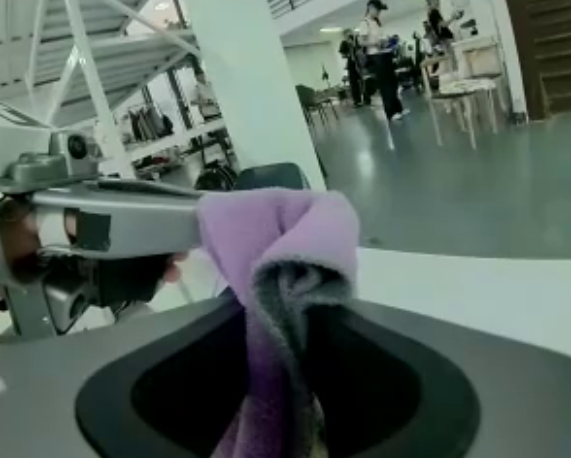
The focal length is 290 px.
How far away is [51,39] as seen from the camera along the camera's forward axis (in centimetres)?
121.4

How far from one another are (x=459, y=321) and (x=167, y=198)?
1.551 ft

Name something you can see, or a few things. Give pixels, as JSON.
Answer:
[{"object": "cloth", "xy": [274, 313]}]

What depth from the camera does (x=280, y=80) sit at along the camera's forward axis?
1.06 m

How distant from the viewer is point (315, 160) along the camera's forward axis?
1260 mm

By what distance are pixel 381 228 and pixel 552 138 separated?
140.5cm

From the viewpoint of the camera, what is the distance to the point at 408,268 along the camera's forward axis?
58.8 cm

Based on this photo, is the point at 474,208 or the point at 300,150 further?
the point at 474,208

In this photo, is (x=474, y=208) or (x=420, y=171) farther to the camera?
(x=420, y=171)

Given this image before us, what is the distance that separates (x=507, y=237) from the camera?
110.2cm

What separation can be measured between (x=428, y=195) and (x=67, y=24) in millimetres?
2357

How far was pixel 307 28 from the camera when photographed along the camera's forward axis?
228.57 inches

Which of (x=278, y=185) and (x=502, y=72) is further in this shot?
(x=502, y=72)

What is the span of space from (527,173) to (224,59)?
5.618ft

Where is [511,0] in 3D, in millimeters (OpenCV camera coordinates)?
(1776, -1602, 1451)

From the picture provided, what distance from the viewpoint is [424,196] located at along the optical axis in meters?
1.67

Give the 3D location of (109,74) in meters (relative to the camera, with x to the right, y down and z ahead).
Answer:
(-0.890, -0.726, 1.181)

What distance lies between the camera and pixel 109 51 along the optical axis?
2.815 feet
